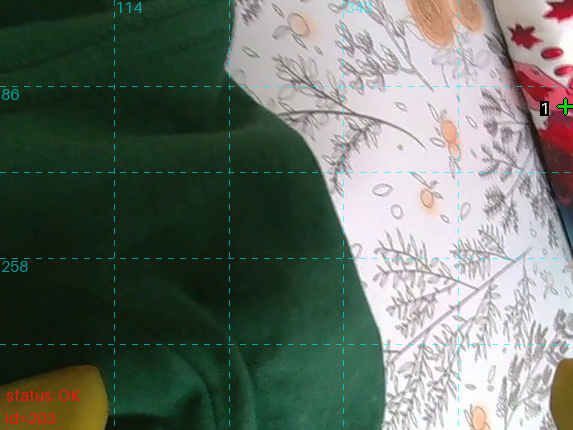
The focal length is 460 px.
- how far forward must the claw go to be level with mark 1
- 18.9 centimeters.
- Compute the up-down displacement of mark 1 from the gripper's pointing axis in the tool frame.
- Up by 1.4 centimeters.
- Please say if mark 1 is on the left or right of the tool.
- Right.
